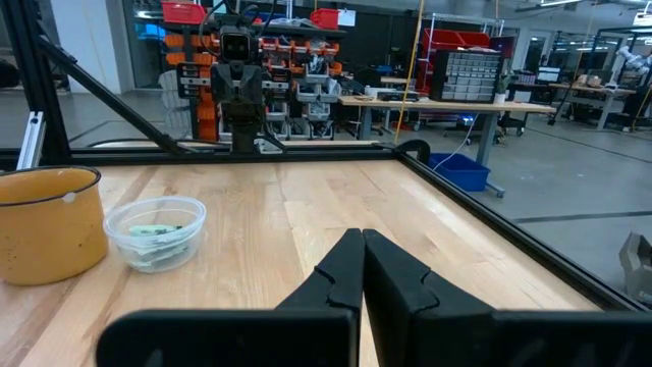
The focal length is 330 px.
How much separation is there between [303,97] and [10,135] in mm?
2821

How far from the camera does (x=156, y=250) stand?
0.342 metres

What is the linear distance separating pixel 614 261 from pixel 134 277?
8.210ft

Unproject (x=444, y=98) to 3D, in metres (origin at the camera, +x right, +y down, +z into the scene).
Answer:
(0.909, -0.670, 2.552)

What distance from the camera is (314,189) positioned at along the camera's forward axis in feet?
1.998

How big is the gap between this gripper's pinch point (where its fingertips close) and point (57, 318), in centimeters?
33.1

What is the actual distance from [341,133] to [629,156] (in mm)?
3713

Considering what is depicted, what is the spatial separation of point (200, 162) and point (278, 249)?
0.375m

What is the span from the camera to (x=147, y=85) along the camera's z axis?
502.2 centimetres

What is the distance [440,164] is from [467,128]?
7.112ft

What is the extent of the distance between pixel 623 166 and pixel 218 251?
4.857 metres

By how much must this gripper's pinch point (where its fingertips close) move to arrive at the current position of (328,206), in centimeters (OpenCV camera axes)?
(-0.9, 1.7, 43.4)

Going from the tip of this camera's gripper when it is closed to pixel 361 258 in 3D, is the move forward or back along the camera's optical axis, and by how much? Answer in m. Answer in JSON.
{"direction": "back", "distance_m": 0.027}

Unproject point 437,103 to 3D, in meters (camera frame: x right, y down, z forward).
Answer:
(0.835, -0.616, 2.495)

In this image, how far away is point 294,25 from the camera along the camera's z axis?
2.172m

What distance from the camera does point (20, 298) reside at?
0.315m

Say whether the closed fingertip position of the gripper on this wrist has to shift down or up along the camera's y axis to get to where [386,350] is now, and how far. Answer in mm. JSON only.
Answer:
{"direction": "down", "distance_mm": 20}

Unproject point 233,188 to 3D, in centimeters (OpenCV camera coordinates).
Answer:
(-16.8, 0.6, 59.3)

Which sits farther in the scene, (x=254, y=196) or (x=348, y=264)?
(x=254, y=196)

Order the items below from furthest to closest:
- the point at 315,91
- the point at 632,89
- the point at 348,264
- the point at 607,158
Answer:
the point at 632,89
the point at 607,158
the point at 315,91
the point at 348,264

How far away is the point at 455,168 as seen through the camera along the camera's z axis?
298.8 cm

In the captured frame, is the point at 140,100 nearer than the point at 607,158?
No

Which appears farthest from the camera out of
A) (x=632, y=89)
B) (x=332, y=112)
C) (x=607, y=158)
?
(x=632, y=89)

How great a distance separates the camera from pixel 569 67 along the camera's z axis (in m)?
5.131

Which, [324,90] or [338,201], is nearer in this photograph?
[338,201]

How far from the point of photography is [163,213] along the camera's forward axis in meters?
0.424

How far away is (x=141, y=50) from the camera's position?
484.2 cm
